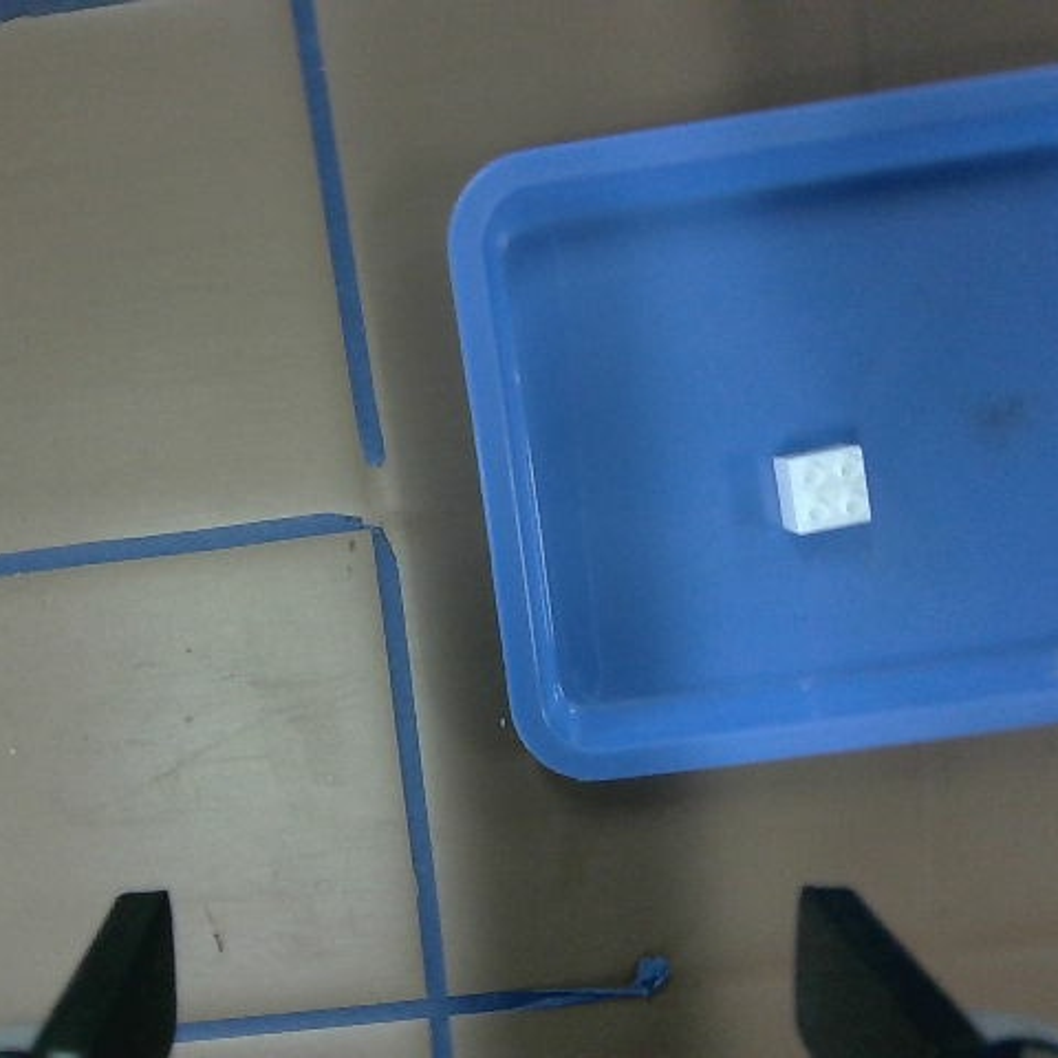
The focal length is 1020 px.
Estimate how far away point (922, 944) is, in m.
0.489
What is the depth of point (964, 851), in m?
0.484
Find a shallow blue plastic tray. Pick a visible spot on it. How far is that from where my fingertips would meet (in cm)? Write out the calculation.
Where the fingertips would meet: pixel (490, 899), depth: about 16.0 cm
Shallow blue plastic tray: pixel (697, 303), depth: about 45.9 cm
Forward = object depth - fingertip depth = 45.9 - 16.0 = 29.9 cm
Right of the fingertips: about 11.5 cm
Down from the fingertips: about -16.0 cm
Straight-line distance = sqrt(forward^2 + right^2 + down^2) = sqrt(29.9^2 + 11.5^2 + (-16.0)^2) = 35.8 cm
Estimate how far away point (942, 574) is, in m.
0.470
